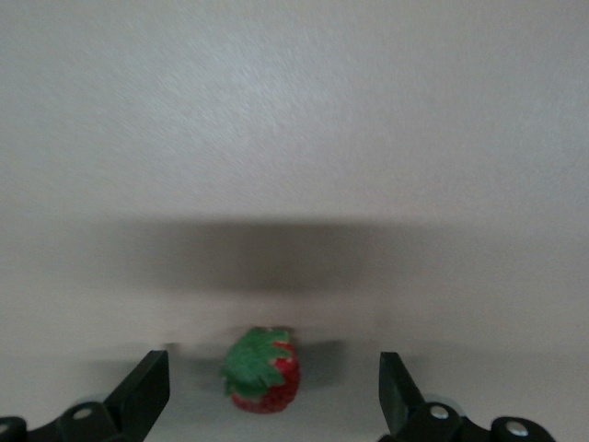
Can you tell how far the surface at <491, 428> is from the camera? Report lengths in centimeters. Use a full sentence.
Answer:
The surface at <491, 428> sits 10.0 cm from the camera.
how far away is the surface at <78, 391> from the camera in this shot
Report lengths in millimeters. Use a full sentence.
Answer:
Relative to the camera, the surface at <78, 391> sits at a depth of 149 mm.
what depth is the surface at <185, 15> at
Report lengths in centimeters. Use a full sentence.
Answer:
The depth of the surface at <185, 15> is 13.2 cm.
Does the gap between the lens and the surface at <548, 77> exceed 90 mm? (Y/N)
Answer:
Y
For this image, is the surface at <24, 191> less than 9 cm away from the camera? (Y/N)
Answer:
N
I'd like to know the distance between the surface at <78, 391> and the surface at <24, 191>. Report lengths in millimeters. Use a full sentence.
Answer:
The surface at <24, 191> lies at a distance from the surface at <78, 391> of about 85 mm.
